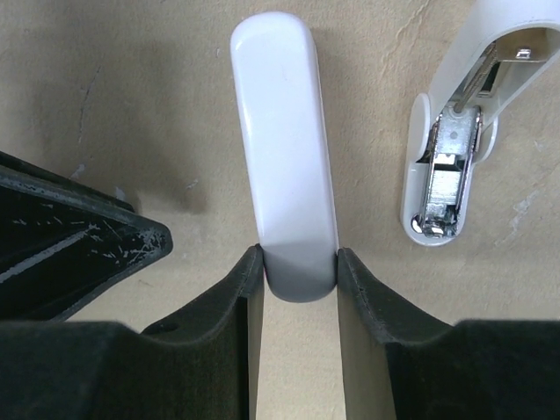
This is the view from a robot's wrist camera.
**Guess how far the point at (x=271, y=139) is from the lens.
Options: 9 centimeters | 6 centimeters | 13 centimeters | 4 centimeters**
13 centimeters

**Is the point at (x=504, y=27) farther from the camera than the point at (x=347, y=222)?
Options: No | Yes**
No

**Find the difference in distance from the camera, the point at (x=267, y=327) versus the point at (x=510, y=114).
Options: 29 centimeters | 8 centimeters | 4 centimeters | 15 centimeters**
4 centimeters

